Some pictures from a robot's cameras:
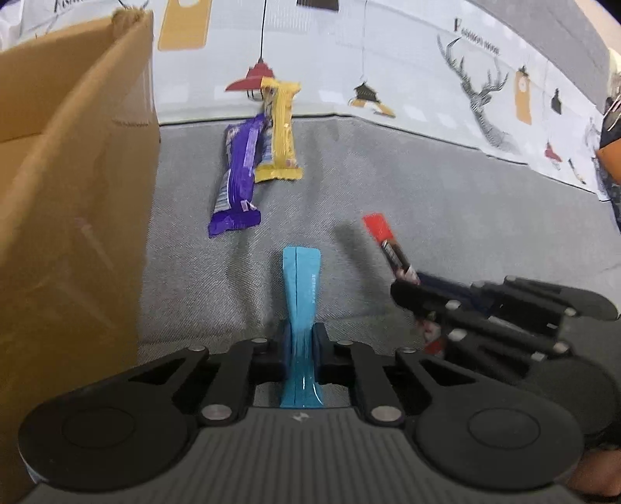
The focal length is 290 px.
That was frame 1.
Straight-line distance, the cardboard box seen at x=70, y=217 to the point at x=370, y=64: 0.385 meters.
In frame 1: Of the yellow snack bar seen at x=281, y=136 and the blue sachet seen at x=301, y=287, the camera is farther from the yellow snack bar.
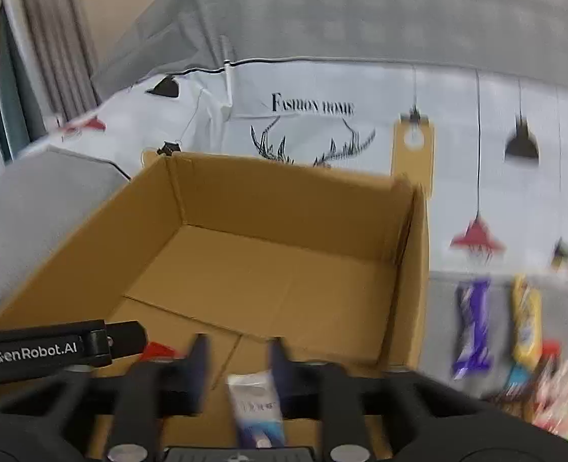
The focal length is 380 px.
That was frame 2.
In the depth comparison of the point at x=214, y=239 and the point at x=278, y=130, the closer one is the point at x=214, y=239.
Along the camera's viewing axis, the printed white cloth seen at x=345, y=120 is 0.536 meters out.
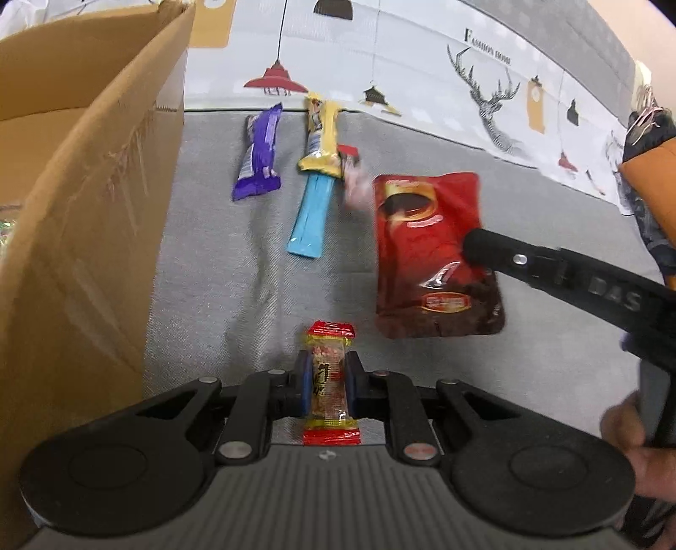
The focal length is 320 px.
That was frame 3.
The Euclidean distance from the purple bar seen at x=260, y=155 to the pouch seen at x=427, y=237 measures 0.147 meters.
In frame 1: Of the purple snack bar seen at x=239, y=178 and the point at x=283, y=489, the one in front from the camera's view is the point at x=283, y=489.
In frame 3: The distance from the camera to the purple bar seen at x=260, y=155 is 0.235 meters.
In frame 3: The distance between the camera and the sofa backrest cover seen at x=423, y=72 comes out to 0.391 meters.
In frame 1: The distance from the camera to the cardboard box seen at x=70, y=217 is 0.077 meters.
